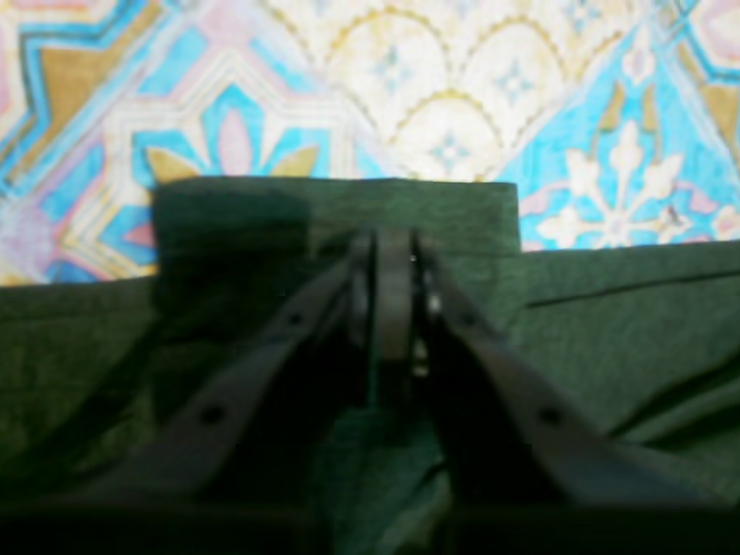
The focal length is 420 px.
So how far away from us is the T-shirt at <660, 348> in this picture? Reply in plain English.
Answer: The range from the camera to the T-shirt at <660, 348> is 13.7 cm.
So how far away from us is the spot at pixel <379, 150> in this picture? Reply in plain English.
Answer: The range from the camera to the spot at pixel <379, 150> is 12.1 cm.
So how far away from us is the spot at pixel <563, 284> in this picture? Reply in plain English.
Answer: The range from the camera to the spot at pixel <563, 284> is 13.0 cm.
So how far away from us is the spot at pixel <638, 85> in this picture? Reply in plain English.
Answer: The range from the camera to the spot at pixel <638, 85> is 13.0 cm.
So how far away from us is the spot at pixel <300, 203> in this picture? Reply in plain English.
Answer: The range from the camera to the spot at pixel <300, 203> is 11.6 cm.
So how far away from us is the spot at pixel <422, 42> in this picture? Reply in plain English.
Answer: The range from the camera to the spot at pixel <422, 42> is 11.6 cm.
